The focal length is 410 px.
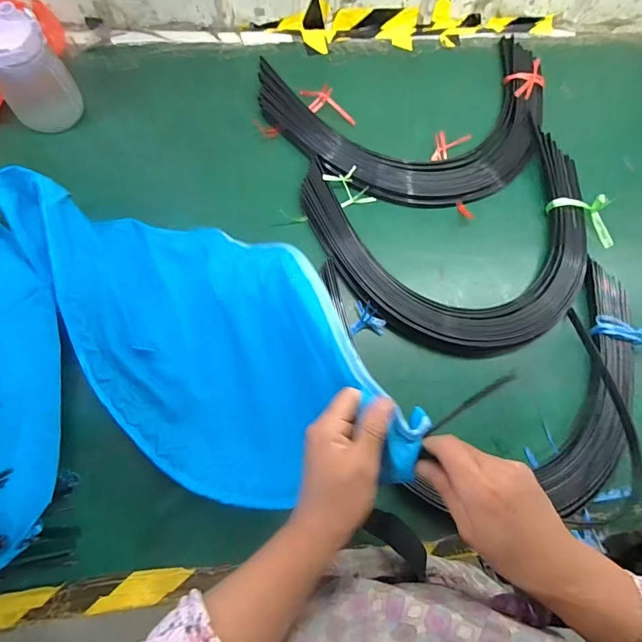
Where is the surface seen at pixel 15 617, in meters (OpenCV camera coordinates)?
(-0.366, 0.354, 0.496)

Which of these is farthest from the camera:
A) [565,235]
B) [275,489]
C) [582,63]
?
[582,63]

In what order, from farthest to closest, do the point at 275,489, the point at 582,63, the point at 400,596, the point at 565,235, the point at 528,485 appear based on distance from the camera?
the point at 582,63 > the point at 565,235 > the point at 275,489 > the point at 528,485 > the point at 400,596

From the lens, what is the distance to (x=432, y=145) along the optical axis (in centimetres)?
79.4

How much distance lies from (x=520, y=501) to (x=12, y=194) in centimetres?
69.8

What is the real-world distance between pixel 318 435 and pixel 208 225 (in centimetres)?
50.2

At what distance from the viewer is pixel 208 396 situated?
1.869 feet

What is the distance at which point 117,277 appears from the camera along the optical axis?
606 millimetres

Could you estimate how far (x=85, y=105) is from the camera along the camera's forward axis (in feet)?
2.47

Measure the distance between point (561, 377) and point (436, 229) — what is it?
314 mm

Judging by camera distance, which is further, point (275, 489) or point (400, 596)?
point (275, 489)

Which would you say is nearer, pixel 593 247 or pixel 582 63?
pixel 593 247

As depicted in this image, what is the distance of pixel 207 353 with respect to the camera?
0.57 meters

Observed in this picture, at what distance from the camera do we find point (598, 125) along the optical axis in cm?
82.9

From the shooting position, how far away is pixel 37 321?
0.61 m

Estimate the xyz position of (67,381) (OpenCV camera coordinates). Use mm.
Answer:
(-360, 84, 576)

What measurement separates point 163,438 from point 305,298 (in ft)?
0.97

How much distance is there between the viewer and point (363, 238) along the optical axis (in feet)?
2.38

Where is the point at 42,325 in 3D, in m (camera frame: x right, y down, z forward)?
(-0.425, 0.006, 0.616)

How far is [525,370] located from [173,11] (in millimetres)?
957

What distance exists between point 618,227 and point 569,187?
110 millimetres

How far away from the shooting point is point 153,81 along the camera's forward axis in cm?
79.3

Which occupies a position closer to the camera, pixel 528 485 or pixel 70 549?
pixel 528 485
